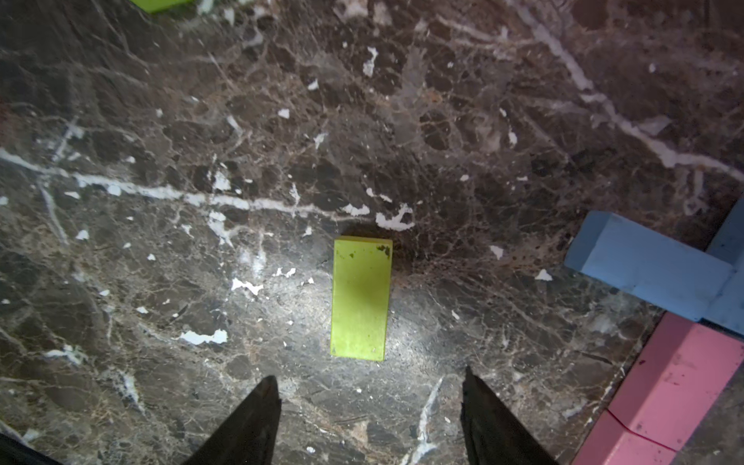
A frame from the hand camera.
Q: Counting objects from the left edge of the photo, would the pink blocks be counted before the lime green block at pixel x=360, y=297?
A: no
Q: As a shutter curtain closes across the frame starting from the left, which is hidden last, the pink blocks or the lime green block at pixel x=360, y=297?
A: the pink blocks
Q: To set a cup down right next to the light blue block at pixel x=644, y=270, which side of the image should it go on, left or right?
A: right
